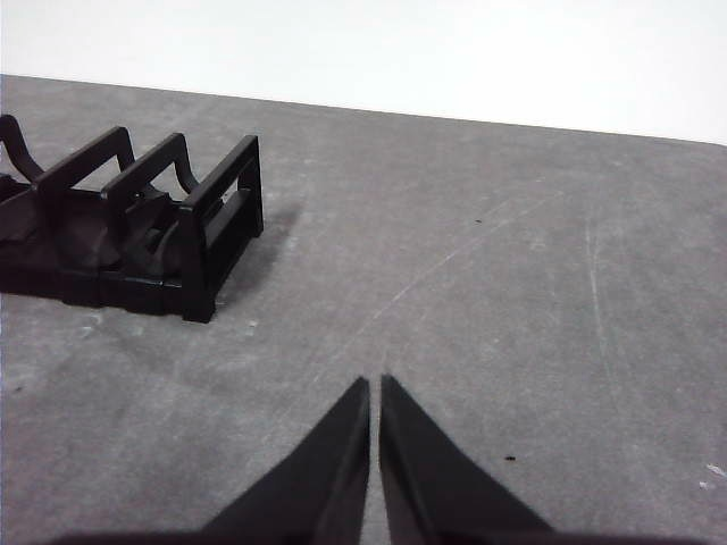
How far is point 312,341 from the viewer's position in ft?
1.009

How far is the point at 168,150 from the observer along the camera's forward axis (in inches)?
13.75

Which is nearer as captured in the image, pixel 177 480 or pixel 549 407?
pixel 177 480

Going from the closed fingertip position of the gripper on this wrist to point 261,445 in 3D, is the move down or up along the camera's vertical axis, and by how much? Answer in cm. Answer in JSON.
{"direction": "down", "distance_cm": 5.4}

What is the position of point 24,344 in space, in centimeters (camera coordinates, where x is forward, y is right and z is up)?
(28.7, -19.5, -4.1)

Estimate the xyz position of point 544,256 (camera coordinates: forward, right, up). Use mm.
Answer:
(411, 138, 12)

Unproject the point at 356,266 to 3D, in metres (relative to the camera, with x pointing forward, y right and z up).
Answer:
(0.379, -0.012, 0.003)

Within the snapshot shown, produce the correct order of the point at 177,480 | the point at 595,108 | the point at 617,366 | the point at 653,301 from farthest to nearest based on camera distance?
the point at 595,108 > the point at 653,301 > the point at 617,366 > the point at 177,480

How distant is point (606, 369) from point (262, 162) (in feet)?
1.223

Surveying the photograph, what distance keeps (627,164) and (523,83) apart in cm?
16.8

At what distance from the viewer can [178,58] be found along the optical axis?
2.244 ft

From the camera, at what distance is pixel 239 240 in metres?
0.373

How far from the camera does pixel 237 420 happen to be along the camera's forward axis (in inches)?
10.07

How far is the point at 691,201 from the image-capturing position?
1.721 ft

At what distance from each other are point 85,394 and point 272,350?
9.6 cm

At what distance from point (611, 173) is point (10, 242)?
565mm

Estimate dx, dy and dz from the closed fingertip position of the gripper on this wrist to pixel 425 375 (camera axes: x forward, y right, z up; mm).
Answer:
(168, 29, -30)

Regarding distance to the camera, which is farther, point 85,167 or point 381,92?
point 381,92

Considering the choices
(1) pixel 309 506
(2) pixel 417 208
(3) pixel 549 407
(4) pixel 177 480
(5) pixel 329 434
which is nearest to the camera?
(1) pixel 309 506

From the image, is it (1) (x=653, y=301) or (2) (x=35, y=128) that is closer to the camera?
(1) (x=653, y=301)

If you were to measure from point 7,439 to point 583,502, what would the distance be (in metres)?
0.265

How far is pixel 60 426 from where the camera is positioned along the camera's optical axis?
0.803 ft

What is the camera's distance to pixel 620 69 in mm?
644

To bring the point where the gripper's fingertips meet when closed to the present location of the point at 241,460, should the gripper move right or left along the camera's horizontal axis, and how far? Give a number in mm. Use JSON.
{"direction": "left", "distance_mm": 62}

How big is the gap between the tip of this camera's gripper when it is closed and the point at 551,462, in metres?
0.165

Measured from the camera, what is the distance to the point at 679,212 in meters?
0.498

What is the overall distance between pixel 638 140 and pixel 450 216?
1.247 feet
